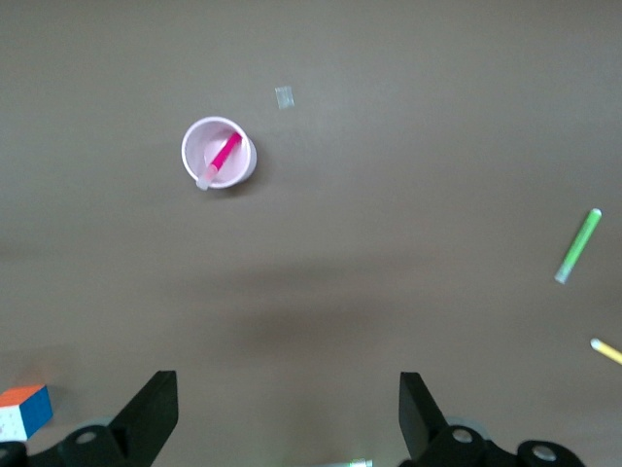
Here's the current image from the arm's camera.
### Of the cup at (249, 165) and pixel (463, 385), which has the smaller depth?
The cup at (249, 165)

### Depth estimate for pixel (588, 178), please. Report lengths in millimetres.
608 mm

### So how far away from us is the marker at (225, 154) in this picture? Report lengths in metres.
0.54 m

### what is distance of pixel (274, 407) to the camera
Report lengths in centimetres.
66 cm

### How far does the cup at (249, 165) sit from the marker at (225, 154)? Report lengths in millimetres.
41 mm

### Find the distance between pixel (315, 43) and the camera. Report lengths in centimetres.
56 cm

